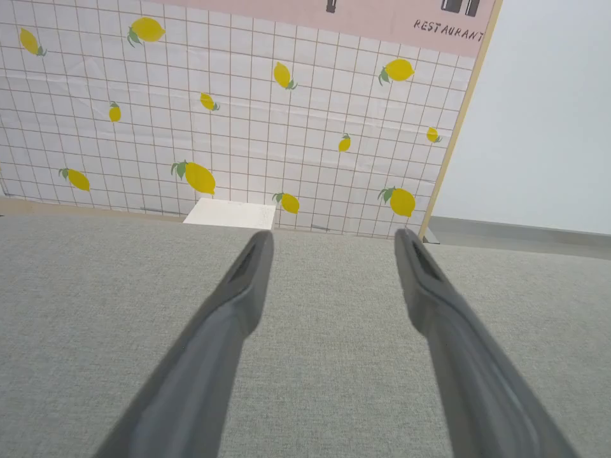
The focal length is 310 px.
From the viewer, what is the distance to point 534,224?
1.152 meters

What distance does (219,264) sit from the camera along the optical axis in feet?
1.080

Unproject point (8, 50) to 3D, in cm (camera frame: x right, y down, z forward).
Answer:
(-68.7, -41.2, 69.5)

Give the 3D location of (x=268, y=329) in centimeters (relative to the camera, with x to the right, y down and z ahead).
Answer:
(-3.0, 8.3, 25.9)

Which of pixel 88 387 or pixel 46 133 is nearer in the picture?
pixel 88 387

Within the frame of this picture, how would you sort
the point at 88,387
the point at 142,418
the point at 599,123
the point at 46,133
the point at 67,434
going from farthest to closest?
the point at 599,123
the point at 46,133
the point at 88,387
the point at 67,434
the point at 142,418

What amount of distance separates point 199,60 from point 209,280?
61.8 centimetres

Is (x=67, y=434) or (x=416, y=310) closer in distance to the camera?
(x=416, y=310)

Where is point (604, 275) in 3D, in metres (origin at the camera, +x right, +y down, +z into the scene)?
(0.430, 0.068, 0.411)

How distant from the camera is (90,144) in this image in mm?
818

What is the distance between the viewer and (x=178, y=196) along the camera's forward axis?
2.947 feet

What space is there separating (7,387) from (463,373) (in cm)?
27.6

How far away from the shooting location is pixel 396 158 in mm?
832

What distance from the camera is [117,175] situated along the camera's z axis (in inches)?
34.09

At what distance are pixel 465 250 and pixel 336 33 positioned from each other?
0.565 m

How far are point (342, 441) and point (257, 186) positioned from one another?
749mm

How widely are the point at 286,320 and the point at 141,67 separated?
0.737 meters

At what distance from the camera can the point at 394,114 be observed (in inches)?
30.35

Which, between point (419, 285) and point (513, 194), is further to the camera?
point (513, 194)

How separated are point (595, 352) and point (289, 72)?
0.737 meters

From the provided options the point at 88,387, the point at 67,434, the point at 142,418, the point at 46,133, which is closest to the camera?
the point at 142,418

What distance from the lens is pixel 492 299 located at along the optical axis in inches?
12.77

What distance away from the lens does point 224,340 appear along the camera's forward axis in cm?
7.4
